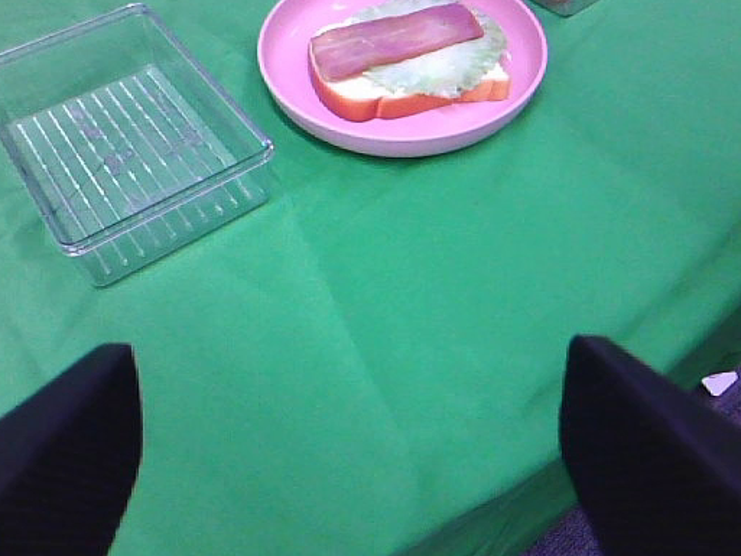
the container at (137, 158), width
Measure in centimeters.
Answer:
13.4 centimetres.
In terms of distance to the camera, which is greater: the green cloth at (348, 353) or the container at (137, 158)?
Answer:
The container.
